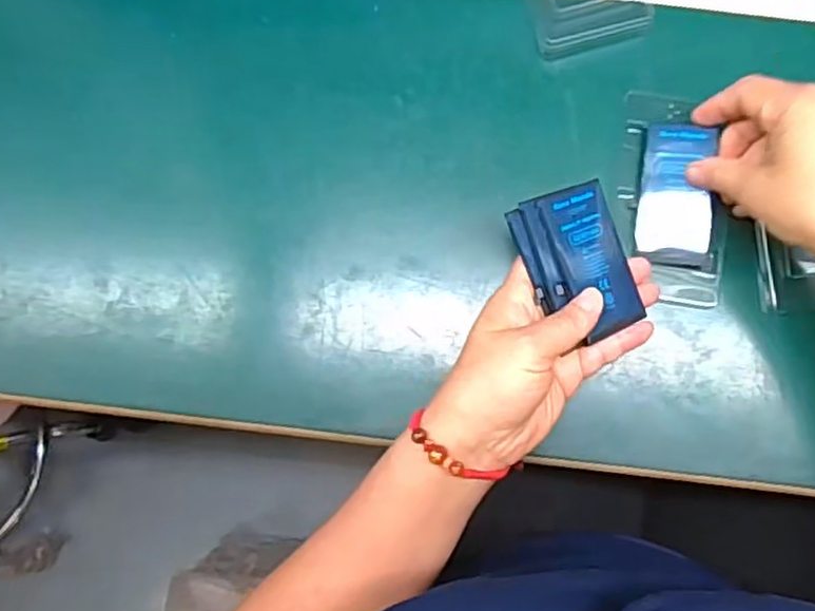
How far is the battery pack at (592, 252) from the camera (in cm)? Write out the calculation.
Edge pixels: (564, 189), (618, 333)
True size ~ 8.7 cm
Size in pixels = sqrt((618 - 564)**2 + (333 - 189)**2) = 154 px
Focal length ~ 710 px
Depth = focal length * true size / size in pixels = 710 * 8.7 / 154 = 40.1 cm
